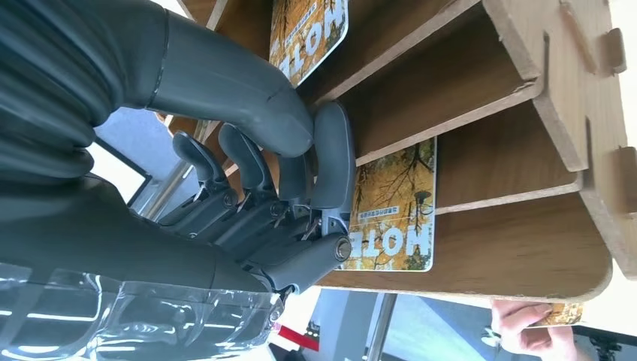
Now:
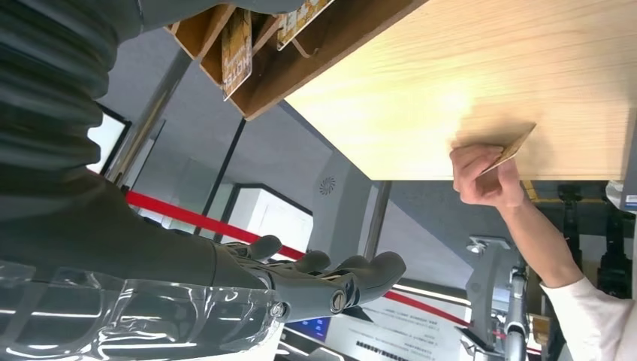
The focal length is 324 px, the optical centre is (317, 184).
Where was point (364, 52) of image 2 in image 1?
hidden
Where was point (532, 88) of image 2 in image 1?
hidden
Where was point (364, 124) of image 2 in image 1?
hidden
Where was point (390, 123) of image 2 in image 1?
hidden
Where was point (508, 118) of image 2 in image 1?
hidden
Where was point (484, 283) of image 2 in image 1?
out of view
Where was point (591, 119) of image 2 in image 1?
out of view
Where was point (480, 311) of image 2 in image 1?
out of view
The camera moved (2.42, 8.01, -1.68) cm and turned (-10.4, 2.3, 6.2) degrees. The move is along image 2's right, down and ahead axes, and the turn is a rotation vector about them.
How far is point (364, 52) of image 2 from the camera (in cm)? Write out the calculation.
Match in image 1: hidden, so can't triangulate
Depth by eye ~ 35.9 cm
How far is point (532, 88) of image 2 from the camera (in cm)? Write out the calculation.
Match in image 1: hidden, so can't triangulate
Depth by eye ~ 32.9 cm
